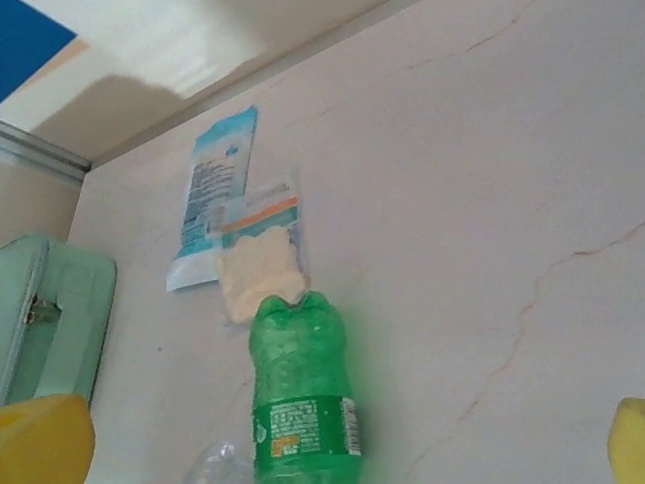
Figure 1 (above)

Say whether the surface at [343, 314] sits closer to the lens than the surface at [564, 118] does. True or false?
false
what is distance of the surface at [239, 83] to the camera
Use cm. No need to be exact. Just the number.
57
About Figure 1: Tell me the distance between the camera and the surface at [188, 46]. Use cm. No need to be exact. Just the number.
54
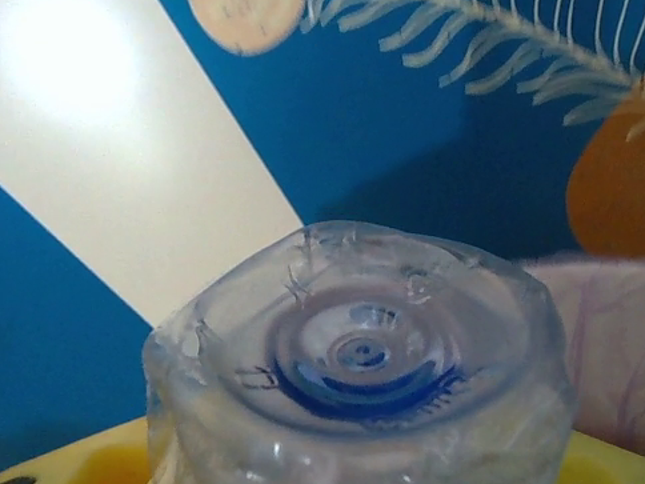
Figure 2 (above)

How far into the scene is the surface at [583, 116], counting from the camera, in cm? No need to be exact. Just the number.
27
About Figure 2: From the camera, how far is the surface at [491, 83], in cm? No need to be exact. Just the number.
26
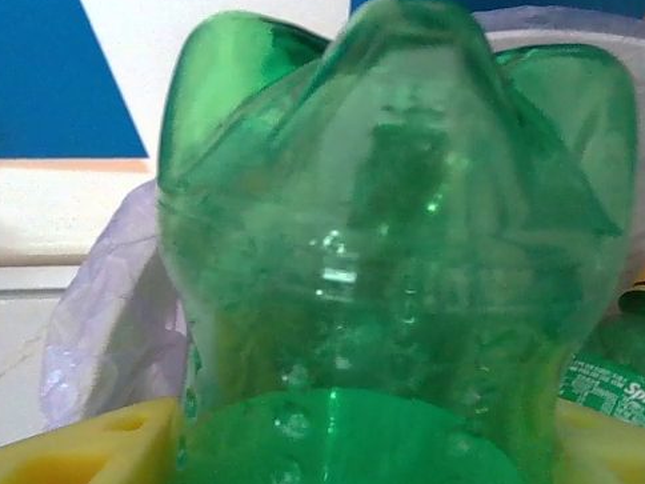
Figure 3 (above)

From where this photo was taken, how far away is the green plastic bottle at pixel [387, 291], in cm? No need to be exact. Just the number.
7
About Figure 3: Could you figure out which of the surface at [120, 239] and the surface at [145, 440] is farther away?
surface at [120, 239]
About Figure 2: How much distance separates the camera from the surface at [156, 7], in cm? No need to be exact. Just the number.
22
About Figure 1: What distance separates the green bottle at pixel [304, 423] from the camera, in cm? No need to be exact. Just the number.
28
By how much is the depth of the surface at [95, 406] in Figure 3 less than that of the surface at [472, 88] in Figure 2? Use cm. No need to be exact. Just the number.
15
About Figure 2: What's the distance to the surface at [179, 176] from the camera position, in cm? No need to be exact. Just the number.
27
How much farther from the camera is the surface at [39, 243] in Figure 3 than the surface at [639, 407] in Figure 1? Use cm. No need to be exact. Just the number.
35
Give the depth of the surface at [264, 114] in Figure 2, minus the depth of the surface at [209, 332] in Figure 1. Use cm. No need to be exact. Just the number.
-19
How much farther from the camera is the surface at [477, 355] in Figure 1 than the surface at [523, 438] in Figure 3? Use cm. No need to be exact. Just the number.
21
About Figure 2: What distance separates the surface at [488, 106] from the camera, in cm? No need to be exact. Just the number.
26
